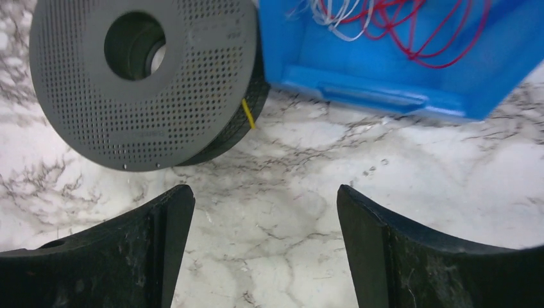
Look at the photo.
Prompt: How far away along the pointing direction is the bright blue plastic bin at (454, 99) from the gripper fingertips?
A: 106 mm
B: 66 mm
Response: B

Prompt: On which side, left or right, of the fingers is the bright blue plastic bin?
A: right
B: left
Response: A

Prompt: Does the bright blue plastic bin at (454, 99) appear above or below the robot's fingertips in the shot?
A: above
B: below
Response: A

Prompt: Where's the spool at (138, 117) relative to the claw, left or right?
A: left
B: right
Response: A

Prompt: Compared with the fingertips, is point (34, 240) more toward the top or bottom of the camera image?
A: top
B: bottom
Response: B

